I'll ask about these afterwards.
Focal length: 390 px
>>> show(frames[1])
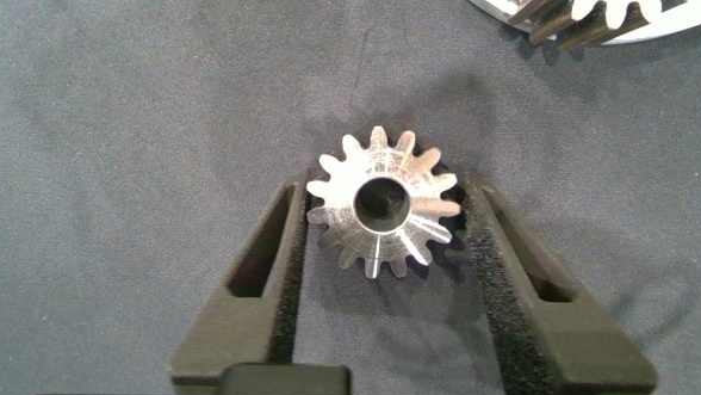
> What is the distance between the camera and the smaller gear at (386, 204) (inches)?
~4.9 inches
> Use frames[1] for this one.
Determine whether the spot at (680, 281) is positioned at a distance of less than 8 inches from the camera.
Yes
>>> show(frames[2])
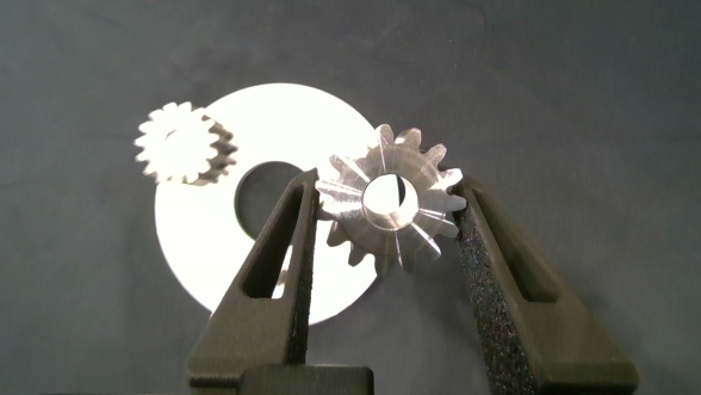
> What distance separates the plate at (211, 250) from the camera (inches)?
~8.6 inches
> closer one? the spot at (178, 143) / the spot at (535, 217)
The spot at (178, 143)
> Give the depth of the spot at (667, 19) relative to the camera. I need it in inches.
~9.0 inches
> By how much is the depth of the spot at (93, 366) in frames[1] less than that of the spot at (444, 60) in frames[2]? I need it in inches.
3.2 inches
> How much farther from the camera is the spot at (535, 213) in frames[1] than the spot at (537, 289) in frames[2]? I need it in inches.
1.9 inches
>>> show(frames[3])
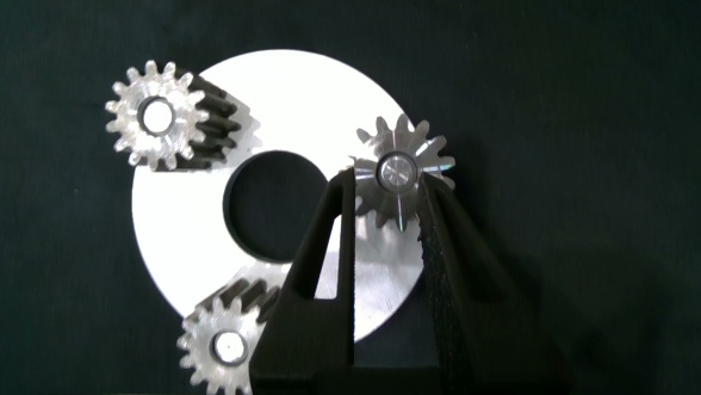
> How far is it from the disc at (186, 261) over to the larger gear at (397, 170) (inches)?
~4.1 inches
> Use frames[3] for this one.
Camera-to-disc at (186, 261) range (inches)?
~6.9 inches
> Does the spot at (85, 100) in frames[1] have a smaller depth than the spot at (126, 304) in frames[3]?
Yes
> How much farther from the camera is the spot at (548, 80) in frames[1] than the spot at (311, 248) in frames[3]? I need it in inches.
1.3 inches
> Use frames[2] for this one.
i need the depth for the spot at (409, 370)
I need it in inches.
~8.9 inches
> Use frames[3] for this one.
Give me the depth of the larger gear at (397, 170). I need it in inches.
~5.4 inches
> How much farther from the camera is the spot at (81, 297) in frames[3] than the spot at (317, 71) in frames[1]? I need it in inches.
2.6 inches
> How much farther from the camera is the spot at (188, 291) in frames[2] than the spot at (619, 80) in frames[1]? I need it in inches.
3.5 inches
